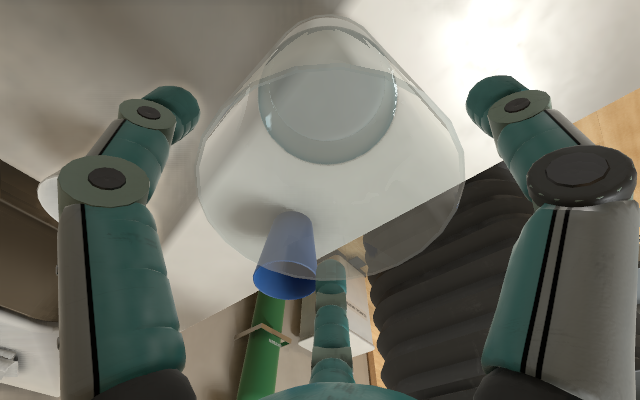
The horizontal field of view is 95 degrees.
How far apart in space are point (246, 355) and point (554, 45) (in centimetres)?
131.4

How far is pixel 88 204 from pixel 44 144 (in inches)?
12.71

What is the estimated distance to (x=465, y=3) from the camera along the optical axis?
0.694 feet

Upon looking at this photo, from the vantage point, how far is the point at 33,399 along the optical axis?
29.38 inches

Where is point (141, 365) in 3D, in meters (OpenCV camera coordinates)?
(-0.029, 0.027, 0.047)

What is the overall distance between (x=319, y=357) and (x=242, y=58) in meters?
0.222

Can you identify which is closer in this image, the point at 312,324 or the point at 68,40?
the point at 68,40

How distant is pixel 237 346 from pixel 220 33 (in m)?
1.330

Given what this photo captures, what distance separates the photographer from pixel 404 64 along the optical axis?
0.782 ft

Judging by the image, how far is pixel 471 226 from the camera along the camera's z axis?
1.434ft

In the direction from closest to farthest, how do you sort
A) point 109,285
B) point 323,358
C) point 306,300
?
point 109,285 → point 323,358 → point 306,300

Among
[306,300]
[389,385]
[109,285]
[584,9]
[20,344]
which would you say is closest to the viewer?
[109,285]

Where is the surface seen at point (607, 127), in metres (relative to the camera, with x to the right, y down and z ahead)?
(1.211, -0.305, 1.237)

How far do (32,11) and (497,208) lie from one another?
0.537 meters

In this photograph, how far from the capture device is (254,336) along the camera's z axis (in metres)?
1.233

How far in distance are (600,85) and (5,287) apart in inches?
35.05

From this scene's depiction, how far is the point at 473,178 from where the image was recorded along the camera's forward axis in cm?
49.1

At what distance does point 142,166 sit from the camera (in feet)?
0.257

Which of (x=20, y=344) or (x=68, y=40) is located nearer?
(x=68, y=40)

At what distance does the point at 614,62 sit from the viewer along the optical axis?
0.235 m

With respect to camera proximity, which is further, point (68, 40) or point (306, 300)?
point (306, 300)

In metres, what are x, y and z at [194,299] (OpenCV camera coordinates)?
(-0.197, 0.156, 0.460)

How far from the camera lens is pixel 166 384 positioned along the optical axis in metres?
0.048
